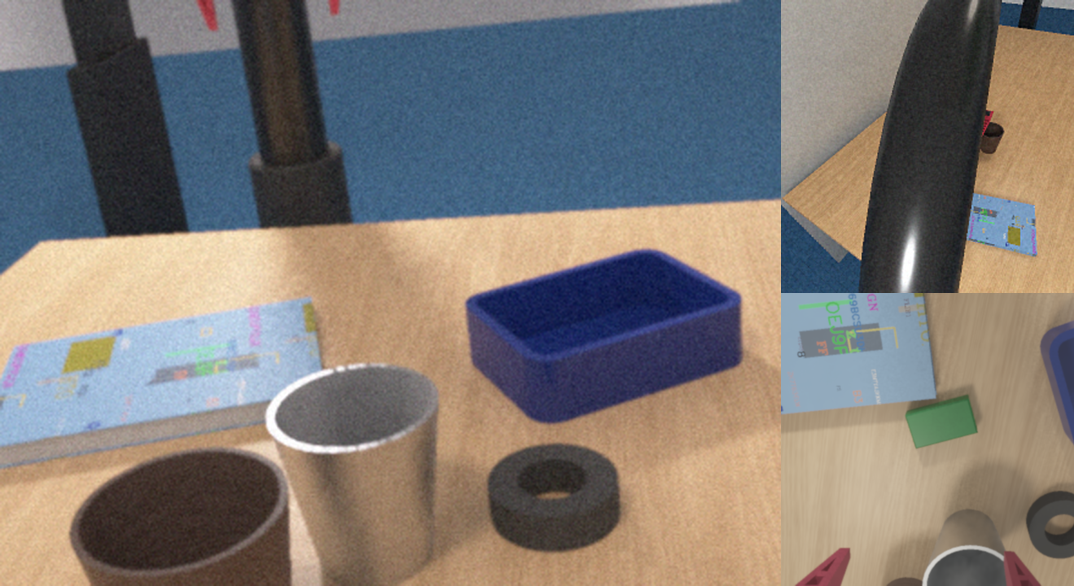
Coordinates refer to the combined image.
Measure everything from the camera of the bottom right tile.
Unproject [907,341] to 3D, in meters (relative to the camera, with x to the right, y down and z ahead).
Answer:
(-0.015, -0.077, 0.334)

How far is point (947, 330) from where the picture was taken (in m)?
0.343

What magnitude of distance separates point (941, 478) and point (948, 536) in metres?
0.059

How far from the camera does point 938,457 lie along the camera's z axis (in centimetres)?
38.0

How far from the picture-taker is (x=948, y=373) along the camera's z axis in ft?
1.163

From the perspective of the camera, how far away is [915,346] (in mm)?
335

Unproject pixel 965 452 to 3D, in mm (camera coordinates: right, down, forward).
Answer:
(34, 11, 376)

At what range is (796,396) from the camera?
356mm

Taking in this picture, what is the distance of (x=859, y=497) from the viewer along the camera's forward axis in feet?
1.307

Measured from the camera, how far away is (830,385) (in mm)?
351

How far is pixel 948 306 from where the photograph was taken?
33.7cm

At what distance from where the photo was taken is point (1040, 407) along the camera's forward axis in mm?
358

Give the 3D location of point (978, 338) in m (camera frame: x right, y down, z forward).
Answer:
(0.041, -0.082, 0.344)
